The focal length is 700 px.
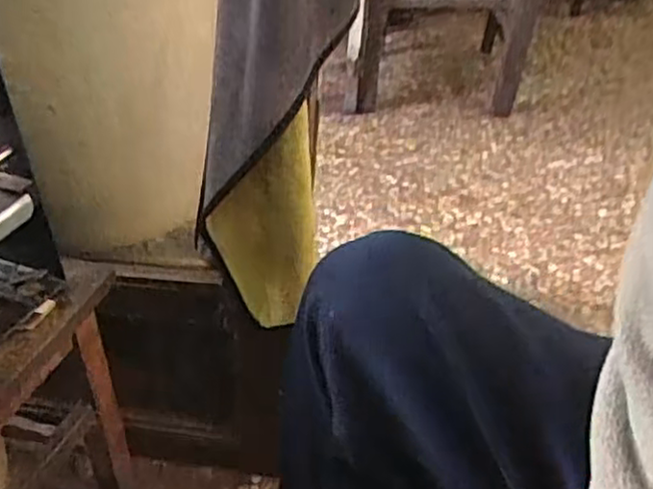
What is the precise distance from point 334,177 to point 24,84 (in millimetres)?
1101

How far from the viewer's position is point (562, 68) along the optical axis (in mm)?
2483

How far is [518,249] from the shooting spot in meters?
1.556

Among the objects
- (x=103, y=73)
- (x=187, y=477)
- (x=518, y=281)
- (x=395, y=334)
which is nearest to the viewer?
(x=395, y=334)

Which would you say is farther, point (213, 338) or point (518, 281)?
point (518, 281)

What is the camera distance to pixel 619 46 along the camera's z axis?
2695mm

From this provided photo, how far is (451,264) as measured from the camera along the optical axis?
55.0 centimetres

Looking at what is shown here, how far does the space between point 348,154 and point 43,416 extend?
1125 millimetres

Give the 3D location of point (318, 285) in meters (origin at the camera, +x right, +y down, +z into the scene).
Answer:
(-0.007, 0.031, 0.522)

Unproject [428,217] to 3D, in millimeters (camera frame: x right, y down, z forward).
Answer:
(208, -48, 1651)

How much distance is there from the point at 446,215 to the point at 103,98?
102.1cm

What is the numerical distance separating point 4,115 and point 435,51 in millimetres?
2091

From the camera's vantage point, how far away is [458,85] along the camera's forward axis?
236.7cm

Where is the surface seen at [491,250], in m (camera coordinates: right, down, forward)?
(0.317, 0.023, 1.536)

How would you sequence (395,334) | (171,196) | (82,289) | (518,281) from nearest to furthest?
(395,334), (82,289), (171,196), (518,281)

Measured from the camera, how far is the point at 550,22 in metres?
2.738

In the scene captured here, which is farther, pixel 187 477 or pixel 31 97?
pixel 187 477

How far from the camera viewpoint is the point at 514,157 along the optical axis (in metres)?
1.907

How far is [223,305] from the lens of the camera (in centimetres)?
84.6

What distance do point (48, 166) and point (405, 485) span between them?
535 mm

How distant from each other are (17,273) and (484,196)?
1226 mm

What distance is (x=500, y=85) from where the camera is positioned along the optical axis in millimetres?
2345

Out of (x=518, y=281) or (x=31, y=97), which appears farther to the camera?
(x=518, y=281)
